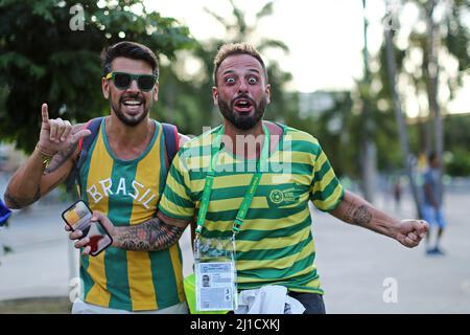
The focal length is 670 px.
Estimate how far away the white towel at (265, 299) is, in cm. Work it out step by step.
Endpoints: (236, 309), (305, 309)
True size ≈ 31.7 cm
Apparent size = 305 − 236 = 69 px
Distance = focal length × true size / apparent size = 670 × 31.7 / 69 = 307.8 cm
